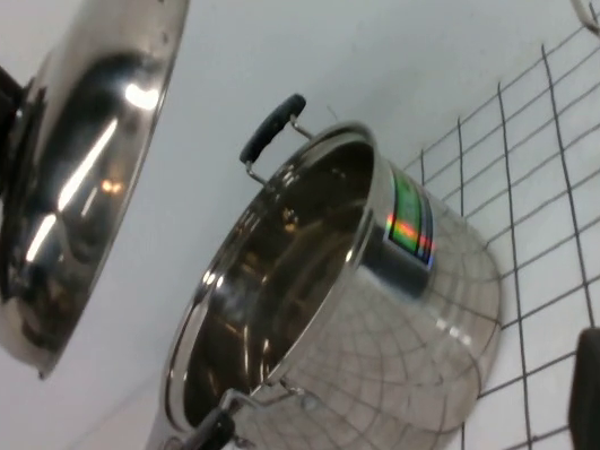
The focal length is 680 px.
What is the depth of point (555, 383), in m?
0.38
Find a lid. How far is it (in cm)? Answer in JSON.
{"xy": [71, 132], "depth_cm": 26.9}
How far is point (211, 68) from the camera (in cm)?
59.0
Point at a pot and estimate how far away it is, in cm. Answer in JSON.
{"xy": [339, 328], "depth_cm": 36.7}
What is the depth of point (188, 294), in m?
0.82
